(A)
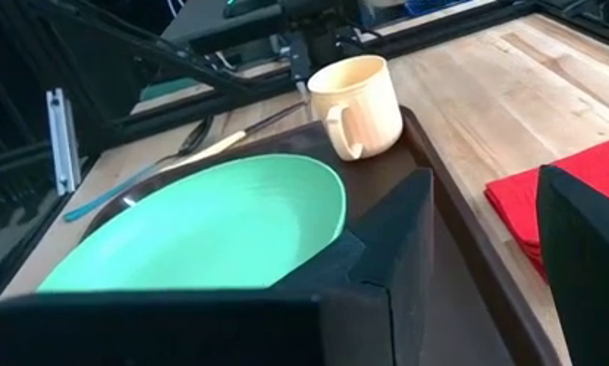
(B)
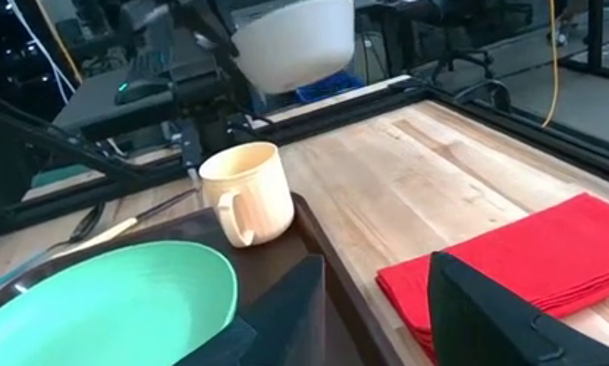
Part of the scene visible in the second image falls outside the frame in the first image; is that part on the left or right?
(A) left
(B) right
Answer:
(B)
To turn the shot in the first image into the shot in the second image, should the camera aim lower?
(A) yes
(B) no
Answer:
(B)
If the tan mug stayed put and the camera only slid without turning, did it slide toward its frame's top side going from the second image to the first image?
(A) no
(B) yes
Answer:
(A)
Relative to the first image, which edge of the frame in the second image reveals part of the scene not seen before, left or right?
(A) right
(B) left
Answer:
(A)
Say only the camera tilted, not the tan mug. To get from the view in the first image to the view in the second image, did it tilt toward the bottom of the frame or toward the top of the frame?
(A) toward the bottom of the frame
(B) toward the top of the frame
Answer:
(B)
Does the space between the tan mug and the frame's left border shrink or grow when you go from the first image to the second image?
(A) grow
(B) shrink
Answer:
(B)
